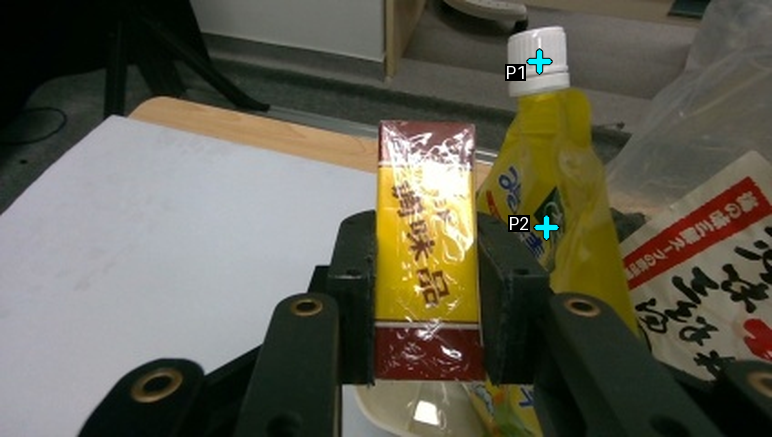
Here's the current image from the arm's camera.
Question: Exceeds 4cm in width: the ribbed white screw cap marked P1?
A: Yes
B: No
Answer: B: No

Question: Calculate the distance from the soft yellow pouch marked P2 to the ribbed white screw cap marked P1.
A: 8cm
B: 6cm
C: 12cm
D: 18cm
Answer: B: 6cm

